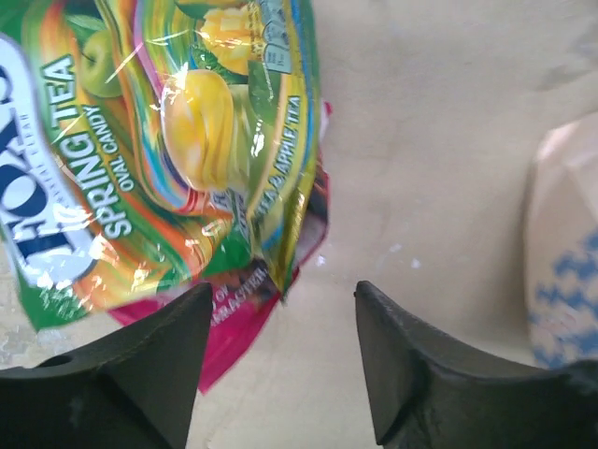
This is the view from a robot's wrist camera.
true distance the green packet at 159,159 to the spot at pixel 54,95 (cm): 4.1
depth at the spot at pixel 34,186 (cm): 13.9
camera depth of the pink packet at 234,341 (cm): 19.3
